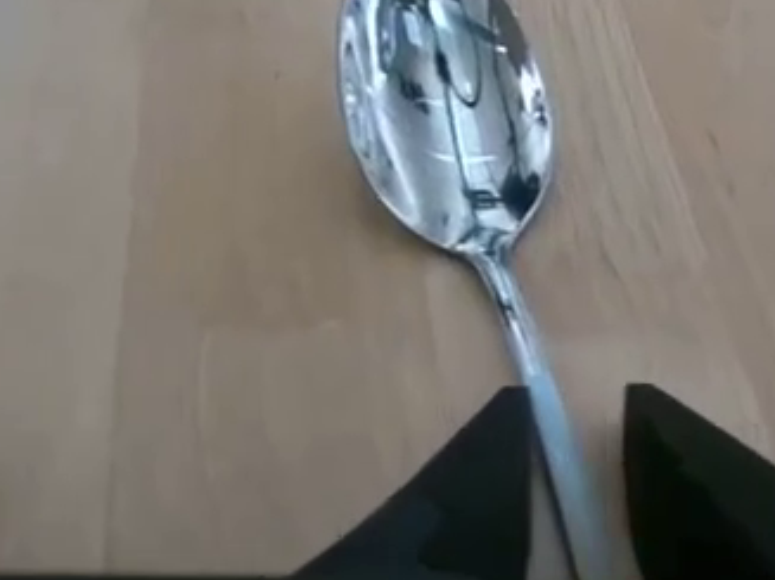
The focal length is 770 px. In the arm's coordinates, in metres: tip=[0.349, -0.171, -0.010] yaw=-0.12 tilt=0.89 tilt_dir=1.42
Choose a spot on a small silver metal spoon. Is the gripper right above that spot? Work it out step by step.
Small silver metal spoon: at (444, 81)
Where the gripper would land: (566, 416)
Error right in the image ≈ -0.019 m
Error up in the image ≈ 0.044 m
Image right, in the arm's axes = (cos(yaw), sin(yaw)) = (cos(-0.12), sin(-0.12)) = (0.993, -0.120)
Image up, in the arm's axes = (-sin(yaw), cos(yaw)) = (0.120, 0.993)
Move = error right × image right + error up × image up = -0.019 × (0.993, -0.120) + 0.044 × (0.120, 0.993) = (-0.014, 0.046) m
New position = tip + move = (0.349, -0.171) + (-0.014, 0.046) = (0.335, -0.125) m
Distance to move = √((-0.014)² + 0.046²) = 0.048 m
Lined up (within 0.02 m)? 0.048 ≥ 0.02, so no
